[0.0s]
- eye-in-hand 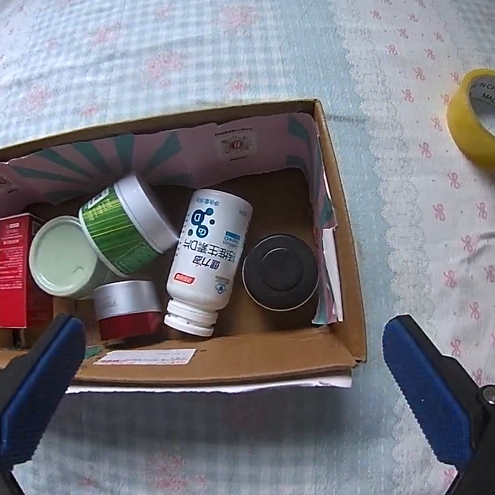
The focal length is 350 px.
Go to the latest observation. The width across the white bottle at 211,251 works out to 48 mm.
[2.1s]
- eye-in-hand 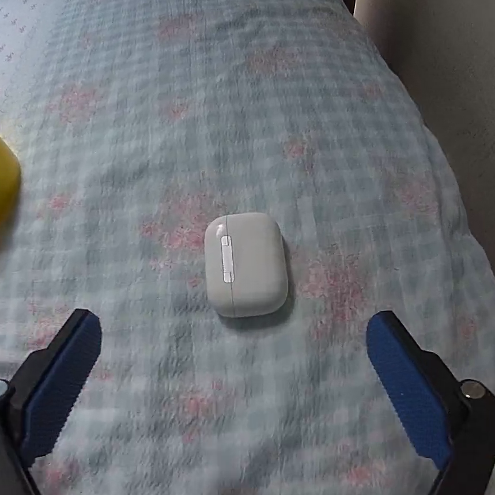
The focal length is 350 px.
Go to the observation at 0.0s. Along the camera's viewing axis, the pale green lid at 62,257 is 269 mm out.
